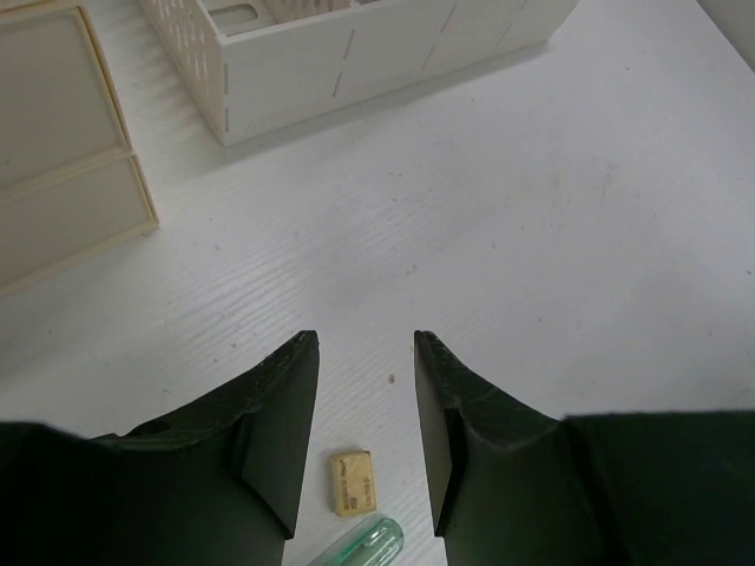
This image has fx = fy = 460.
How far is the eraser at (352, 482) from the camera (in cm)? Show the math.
True span ≈ 3.3 cm
Opposite edges: (350, 453), (356, 514)
Span in pixels = √((356 - 350)² + (514 - 453)²) = 61 px
Depth = focal length · true span / span in pixels = 460 · 3.3 / 61 = 24.9 cm
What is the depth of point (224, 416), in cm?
7.9
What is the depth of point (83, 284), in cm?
25.5
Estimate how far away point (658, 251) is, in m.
0.393
